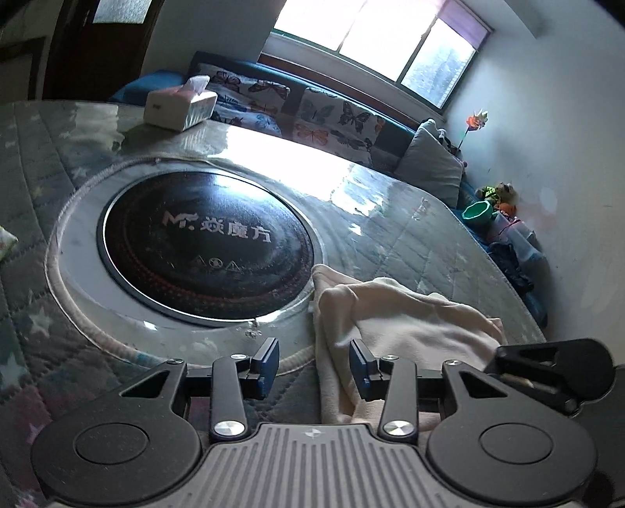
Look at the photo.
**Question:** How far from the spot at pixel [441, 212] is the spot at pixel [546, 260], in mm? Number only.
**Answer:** 1760

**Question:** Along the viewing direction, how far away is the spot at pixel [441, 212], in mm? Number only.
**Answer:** 653

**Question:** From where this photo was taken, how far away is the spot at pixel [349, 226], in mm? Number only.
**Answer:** 381

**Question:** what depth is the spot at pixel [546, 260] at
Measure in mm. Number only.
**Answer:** 1664

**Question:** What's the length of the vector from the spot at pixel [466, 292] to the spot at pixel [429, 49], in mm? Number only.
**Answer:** 3098

